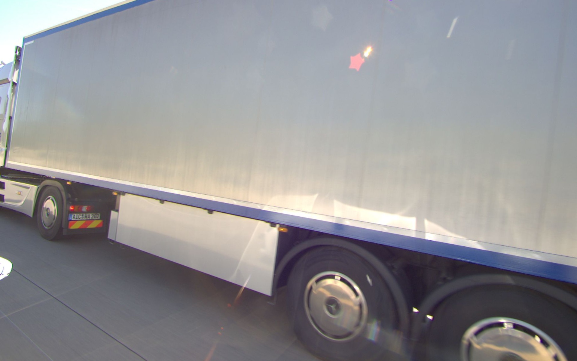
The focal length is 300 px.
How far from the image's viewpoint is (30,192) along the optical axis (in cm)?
586

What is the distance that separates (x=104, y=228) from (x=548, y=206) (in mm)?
5383

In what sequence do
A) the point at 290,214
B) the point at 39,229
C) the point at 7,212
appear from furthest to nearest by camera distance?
the point at 7,212 → the point at 39,229 → the point at 290,214

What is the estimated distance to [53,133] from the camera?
17.8 feet

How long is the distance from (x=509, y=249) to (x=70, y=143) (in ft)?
21.9

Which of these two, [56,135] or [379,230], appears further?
[56,135]

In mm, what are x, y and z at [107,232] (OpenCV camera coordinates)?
(-2882, 661, 4683)

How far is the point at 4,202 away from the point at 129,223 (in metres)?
3.89

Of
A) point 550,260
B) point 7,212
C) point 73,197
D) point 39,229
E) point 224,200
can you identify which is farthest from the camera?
point 7,212

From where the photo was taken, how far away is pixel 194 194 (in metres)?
3.52

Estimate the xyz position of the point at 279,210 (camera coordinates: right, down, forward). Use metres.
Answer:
(-0.10, 0.21, 2.88)

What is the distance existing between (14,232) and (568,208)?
8.20 metres

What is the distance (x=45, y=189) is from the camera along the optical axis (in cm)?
583

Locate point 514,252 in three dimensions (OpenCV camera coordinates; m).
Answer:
(1.46, 0.40, 1.93)

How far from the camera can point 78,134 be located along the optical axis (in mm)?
4703

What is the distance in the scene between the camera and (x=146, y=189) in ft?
13.0

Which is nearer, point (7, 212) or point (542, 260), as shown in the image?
point (542, 260)

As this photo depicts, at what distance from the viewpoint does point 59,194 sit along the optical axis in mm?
5682

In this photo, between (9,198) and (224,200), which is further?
(9,198)

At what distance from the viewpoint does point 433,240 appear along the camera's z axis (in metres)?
2.15

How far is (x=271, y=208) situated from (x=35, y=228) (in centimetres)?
628

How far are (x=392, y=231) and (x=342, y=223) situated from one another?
0.43 meters

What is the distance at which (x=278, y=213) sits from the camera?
2895 millimetres
